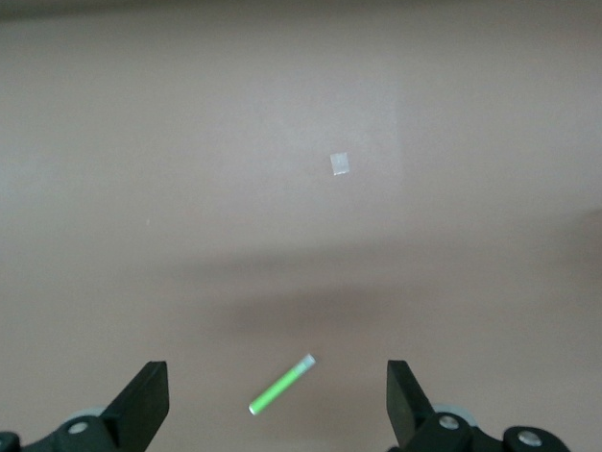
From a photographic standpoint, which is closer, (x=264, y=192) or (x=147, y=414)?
(x=147, y=414)

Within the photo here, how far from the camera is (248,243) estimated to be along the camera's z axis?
1.869 ft

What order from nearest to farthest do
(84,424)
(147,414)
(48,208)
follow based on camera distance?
1. (84,424)
2. (147,414)
3. (48,208)

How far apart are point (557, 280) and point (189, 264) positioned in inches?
22.43

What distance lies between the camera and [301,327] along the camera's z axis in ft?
1.92

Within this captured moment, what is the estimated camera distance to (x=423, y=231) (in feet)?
1.85

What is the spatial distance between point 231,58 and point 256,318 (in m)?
0.39

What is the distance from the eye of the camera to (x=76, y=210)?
0.57 meters

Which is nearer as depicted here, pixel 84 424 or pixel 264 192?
pixel 84 424

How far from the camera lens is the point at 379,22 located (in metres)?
0.53

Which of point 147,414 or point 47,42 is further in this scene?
point 47,42

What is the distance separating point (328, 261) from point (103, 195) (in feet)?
1.17

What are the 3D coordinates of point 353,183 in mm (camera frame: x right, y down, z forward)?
(79, -64, 556)

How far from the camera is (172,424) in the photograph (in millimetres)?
607

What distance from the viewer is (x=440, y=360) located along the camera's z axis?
0.59m

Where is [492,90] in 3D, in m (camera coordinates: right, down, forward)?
(0.278, -0.196, 0.538)

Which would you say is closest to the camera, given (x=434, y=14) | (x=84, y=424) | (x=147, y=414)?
(x=84, y=424)

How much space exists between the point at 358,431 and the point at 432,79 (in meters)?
0.56

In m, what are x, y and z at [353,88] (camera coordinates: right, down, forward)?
(0.077, -0.199, 0.540)

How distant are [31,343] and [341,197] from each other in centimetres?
54.8

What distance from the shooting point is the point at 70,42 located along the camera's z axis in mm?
538

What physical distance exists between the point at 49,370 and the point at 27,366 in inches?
1.42

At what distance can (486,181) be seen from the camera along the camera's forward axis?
1.816 feet
